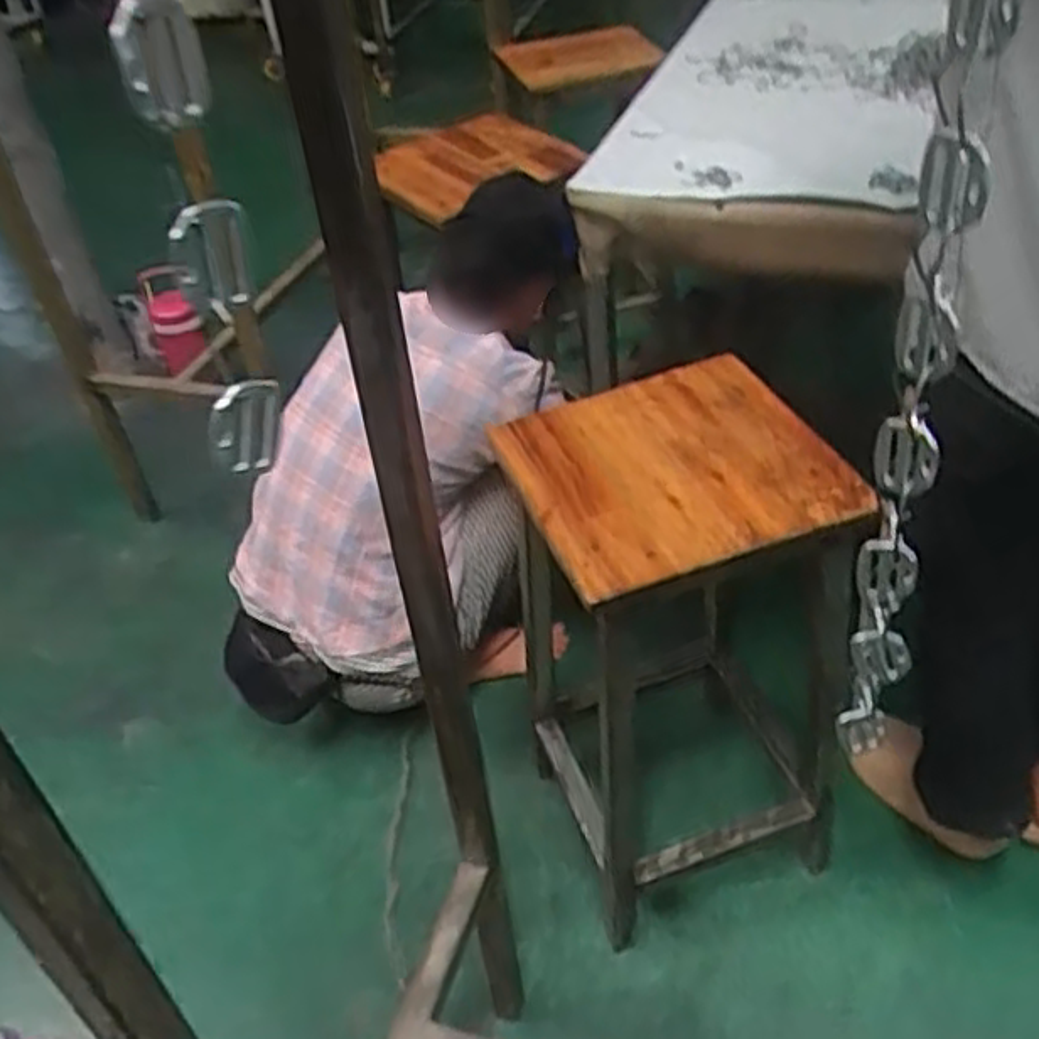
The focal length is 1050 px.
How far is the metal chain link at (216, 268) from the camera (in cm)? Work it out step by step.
Opposite edges: (212, 198), (225, 323)
Physical span ≈ 3.7 cm
Apparent span = √((225 − 212)² + (323 − 198)²) = 126 px
Distance = focal length × physical span ÷ apparent span = 1050 × 3.7 ÷ 126 = 30.8 cm
